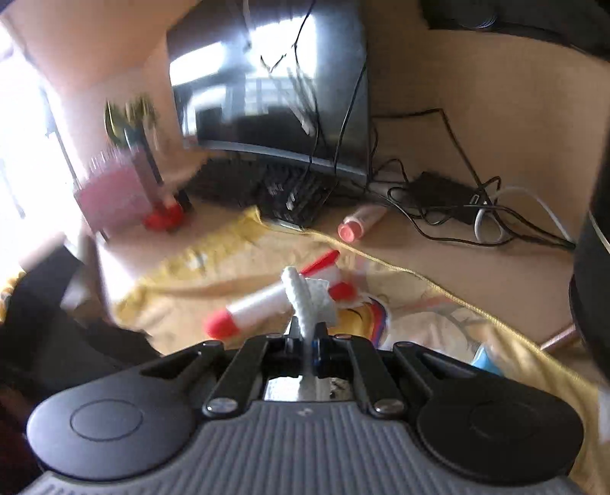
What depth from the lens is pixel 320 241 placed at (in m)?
0.42

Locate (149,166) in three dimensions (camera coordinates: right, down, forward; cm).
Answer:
(-45.3, -26.4, 72.0)

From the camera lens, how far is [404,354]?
3.30 inches

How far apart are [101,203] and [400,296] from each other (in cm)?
69.1

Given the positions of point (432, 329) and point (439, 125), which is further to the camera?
point (439, 125)

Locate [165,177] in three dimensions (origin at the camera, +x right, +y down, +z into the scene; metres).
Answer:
(-0.499, -0.284, 0.914)

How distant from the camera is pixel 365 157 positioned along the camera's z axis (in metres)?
0.34

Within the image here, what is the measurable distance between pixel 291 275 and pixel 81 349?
0.16 metres

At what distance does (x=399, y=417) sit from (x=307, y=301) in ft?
0.27

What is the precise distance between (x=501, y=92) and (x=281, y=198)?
0.40 meters

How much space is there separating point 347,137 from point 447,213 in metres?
0.19

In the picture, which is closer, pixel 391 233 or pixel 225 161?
pixel 391 233

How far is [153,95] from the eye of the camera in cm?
106.8

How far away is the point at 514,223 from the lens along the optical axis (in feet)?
1.07

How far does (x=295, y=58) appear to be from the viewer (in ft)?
1.11

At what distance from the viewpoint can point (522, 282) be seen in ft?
0.90

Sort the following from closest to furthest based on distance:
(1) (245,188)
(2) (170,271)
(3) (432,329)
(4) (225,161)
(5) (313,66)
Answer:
(3) (432,329)
(5) (313,66)
(2) (170,271)
(1) (245,188)
(4) (225,161)

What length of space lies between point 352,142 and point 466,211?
19.5 centimetres

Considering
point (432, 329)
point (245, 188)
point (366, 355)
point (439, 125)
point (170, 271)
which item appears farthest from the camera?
point (245, 188)

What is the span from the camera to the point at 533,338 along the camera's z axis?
0.21m

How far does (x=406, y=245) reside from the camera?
37.3cm

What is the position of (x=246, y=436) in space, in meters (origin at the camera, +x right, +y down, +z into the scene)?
(-0.010, 0.032, 0.043)

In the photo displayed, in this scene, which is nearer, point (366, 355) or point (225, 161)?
point (366, 355)
